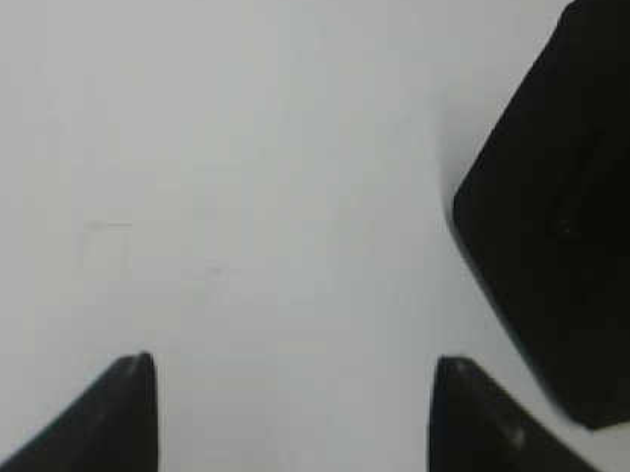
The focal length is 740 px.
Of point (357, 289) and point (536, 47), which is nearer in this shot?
point (357, 289)

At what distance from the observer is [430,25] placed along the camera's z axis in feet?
1.981

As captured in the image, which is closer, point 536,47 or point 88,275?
point 88,275

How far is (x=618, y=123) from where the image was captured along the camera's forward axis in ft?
1.017

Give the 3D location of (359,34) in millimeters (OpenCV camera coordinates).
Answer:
(35, -161, 592)

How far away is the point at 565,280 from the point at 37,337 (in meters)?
0.269

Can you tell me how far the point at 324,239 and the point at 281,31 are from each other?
22.3cm

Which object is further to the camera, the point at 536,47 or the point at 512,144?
the point at 536,47

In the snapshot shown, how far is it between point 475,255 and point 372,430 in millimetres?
124

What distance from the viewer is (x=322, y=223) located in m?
0.454

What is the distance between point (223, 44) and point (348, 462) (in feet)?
1.149

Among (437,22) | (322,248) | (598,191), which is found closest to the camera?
(598,191)

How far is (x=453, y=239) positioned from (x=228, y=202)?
0.139 metres

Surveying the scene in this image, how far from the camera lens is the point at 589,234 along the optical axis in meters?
0.337

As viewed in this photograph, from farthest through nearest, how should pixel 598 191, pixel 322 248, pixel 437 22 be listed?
pixel 437 22, pixel 322 248, pixel 598 191

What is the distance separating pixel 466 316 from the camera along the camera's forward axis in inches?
16.27

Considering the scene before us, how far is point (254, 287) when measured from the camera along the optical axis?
16.53 inches

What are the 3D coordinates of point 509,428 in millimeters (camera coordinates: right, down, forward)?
(24, 24, 96)

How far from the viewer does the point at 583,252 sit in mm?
344

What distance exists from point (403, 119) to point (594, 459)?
256 mm

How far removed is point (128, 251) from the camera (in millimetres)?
433

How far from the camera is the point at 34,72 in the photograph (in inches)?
21.46

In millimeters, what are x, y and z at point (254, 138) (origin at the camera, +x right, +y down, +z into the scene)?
(-41, -66, 503)
